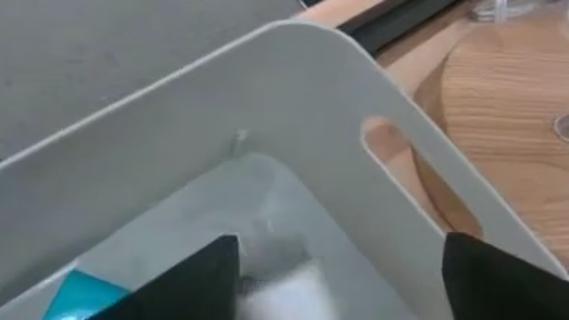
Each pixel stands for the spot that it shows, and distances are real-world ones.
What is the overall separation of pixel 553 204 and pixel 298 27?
0.517ft

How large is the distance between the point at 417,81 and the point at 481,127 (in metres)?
0.05

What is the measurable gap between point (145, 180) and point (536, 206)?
181 millimetres

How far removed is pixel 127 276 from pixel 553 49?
0.26 m

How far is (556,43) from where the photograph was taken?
28.3cm

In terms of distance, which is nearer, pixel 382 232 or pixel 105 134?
pixel 105 134

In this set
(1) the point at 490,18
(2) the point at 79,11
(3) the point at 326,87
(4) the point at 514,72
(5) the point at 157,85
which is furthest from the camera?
(2) the point at 79,11

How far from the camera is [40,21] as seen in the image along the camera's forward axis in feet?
3.66

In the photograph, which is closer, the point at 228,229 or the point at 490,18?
the point at 228,229

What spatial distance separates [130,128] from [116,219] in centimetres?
5.5

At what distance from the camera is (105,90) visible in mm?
1081

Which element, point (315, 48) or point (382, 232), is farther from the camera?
point (382, 232)

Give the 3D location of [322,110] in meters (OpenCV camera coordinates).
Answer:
(0.015, -0.020, 0.195)

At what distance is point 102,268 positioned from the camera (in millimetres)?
188

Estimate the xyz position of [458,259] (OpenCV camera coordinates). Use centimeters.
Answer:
(3.6, 2.0, 9.7)

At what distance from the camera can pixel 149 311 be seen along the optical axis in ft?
0.22

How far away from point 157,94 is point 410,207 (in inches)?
4.24

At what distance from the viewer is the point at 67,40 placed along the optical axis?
1.11 meters

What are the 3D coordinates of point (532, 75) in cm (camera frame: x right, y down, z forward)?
(14.0, -4.8, 26.6)

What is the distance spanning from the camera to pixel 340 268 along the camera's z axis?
0.705 ft

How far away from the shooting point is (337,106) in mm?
189

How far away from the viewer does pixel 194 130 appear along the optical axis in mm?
177

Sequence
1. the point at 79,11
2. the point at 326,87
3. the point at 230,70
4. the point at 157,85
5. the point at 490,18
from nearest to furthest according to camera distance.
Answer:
1. the point at 157,85
2. the point at 230,70
3. the point at 326,87
4. the point at 490,18
5. the point at 79,11
